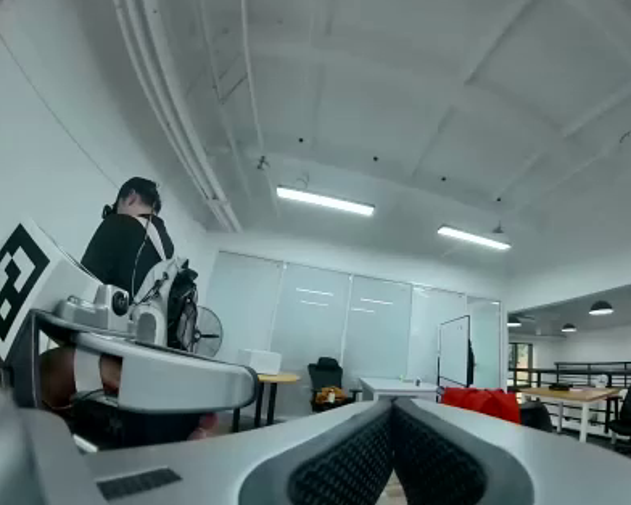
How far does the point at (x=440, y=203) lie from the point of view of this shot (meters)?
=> approx. 3.64 metres
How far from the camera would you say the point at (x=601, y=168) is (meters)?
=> approx. 1.85 metres
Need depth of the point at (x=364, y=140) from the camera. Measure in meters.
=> approx. 3.22 metres
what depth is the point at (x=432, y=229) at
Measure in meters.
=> approx. 4.43 metres
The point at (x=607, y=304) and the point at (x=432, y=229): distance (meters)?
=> approx. 4.18 metres
